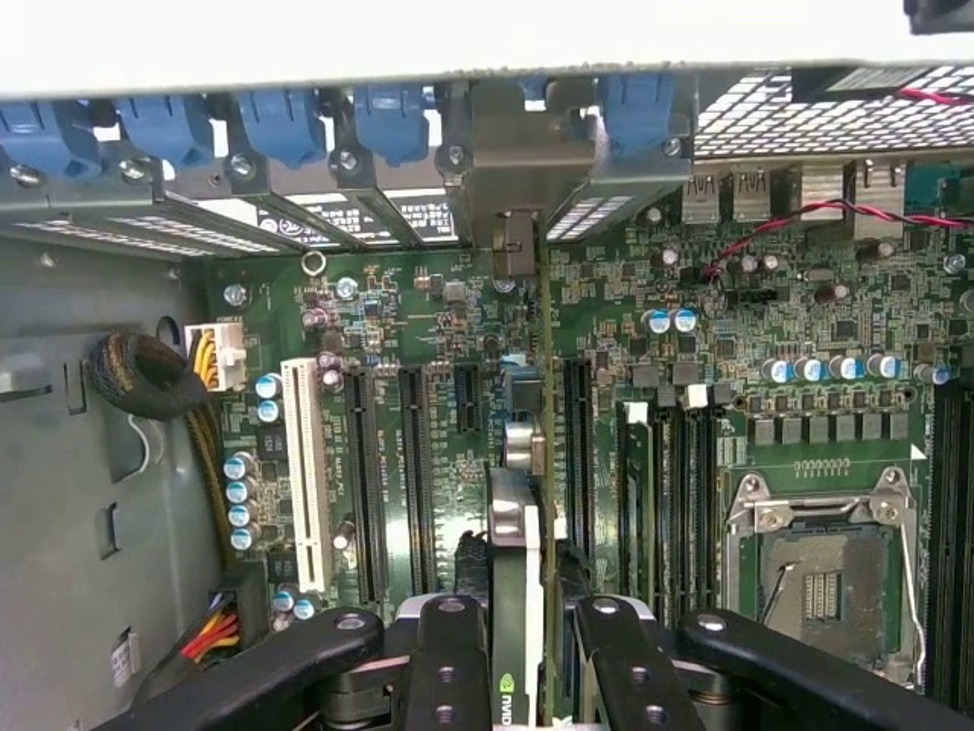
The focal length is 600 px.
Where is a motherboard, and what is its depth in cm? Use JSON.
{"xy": [752, 414], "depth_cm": 22.9}
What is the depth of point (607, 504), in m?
0.230
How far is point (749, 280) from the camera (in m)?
0.223
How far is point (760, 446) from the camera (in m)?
0.230
